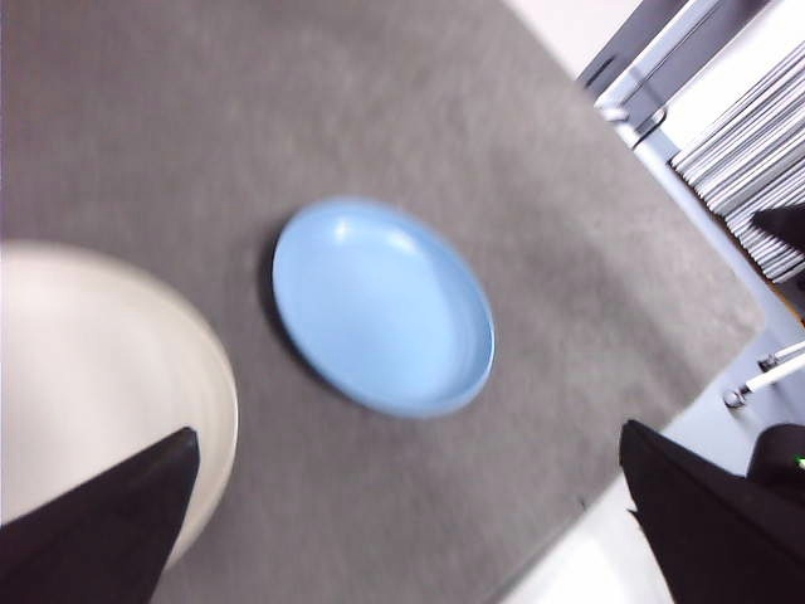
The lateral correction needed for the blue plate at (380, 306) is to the left.
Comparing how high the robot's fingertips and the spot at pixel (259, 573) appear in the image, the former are higher.
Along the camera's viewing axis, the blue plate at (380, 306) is 48 cm out.
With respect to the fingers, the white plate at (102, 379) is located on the left.
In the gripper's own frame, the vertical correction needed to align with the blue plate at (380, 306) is 10 cm down.
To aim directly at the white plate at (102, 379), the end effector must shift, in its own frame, down.
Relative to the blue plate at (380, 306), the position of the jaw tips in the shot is lower.
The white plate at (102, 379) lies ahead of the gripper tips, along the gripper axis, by 19 cm.
